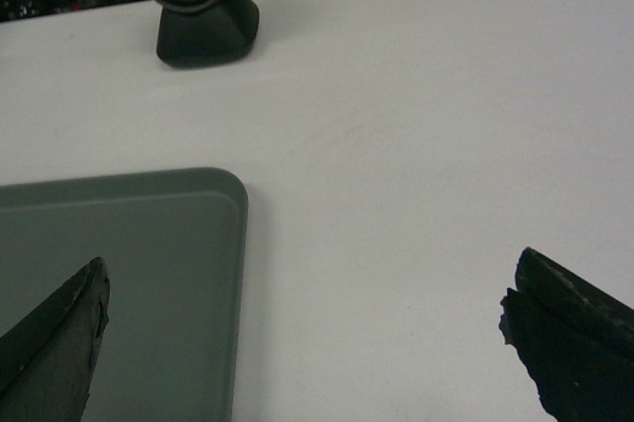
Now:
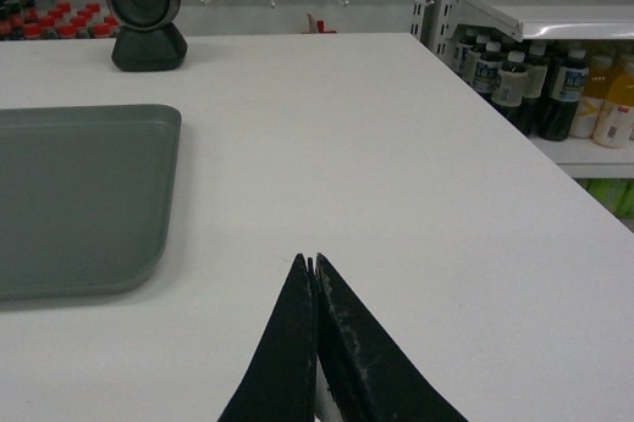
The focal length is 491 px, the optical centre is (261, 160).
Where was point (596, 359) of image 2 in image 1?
out of view
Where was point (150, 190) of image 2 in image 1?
[203, 380]
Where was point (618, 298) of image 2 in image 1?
out of view
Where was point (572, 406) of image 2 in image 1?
out of view
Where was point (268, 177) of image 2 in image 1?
[395, 343]
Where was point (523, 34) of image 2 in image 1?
out of view
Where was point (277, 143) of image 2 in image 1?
[406, 241]
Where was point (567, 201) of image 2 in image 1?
out of view
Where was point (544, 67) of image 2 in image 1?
out of view
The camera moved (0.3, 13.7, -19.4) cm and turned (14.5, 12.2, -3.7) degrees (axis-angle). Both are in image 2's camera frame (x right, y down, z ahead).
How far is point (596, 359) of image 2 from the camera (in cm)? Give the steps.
Same point in image 1: out of view, so can't triangulate
Estimated depth ≈ 25.5 cm
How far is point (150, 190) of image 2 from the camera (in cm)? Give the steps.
Same point in image 1: (203, 380)
Lens distortion: small
Without the rotation = (203, 380) rotated by (-14.5, -12.2, 3.7) degrees = (49, 563)
Parallax in y = 563 − 190 = 373 px
Pixels from centre = 563 − 160 = 403 px
Depth = (focal length × move down − pixels from centre × move ahead) ÷ parallax = (491 × 13.7 − 403 × (-19.4)) ÷ 373 = (6726.7 − (-7818.2)) ÷ 373 = 14544.9 ÷ 373 = 39.0 cm
